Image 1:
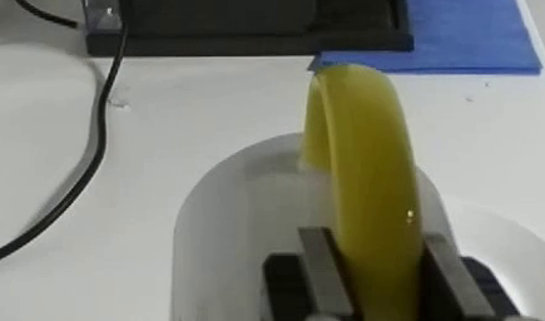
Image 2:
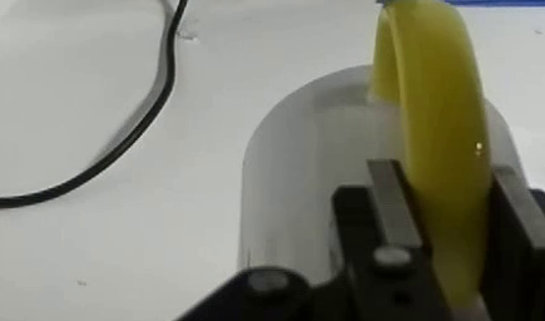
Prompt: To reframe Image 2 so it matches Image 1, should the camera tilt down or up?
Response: up

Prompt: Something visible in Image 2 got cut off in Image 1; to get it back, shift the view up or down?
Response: down

